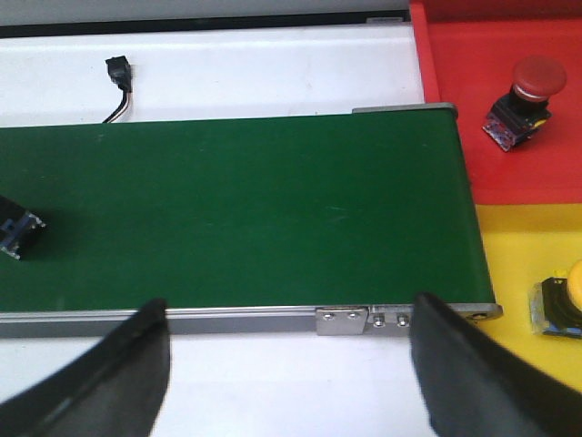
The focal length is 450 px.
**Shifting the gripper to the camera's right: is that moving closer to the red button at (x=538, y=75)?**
yes

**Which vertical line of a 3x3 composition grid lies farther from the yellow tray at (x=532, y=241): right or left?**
left

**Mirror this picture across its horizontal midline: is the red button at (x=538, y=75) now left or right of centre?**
right

